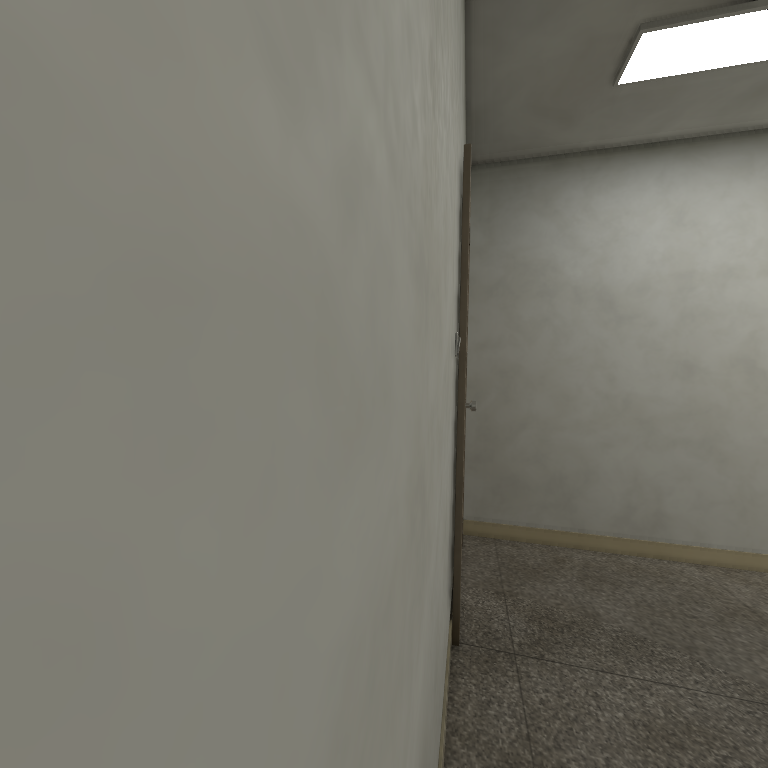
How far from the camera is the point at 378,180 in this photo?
7.78 inches

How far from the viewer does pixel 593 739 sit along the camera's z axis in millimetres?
1063

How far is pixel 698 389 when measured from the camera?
2160 millimetres

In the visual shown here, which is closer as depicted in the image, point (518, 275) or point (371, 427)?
point (371, 427)

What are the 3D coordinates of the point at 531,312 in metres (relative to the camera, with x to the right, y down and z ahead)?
(1.035, -0.502, 2.397)

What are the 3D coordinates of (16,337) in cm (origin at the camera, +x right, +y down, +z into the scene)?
(-4.4, -0.6, 4.1)

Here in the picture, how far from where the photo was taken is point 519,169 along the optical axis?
7.936 feet

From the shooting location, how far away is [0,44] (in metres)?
0.039

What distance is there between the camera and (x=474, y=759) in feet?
3.275

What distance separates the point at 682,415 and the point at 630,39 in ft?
6.685

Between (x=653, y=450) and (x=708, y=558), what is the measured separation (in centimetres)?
72.1

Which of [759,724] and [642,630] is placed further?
[642,630]

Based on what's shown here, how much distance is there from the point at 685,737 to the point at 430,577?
128.6 cm

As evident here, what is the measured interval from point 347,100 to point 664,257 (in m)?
2.839

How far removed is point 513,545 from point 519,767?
1453 mm

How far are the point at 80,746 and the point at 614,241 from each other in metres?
2.906

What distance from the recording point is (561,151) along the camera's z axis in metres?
2.330

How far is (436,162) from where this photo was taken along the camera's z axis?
1.650ft

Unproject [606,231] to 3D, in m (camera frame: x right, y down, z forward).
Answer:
(1.489, -1.020, 2.286)

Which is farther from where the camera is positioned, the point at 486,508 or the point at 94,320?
the point at 486,508

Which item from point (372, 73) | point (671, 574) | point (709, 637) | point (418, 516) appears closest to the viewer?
point (372, 73)

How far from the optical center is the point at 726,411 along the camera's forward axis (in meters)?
2.125

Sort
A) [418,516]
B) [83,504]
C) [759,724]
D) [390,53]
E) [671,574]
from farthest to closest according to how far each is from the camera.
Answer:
1. [671,574]
2. [759,724]
3. [418,516]
4. [390,53]
5. [83,504]
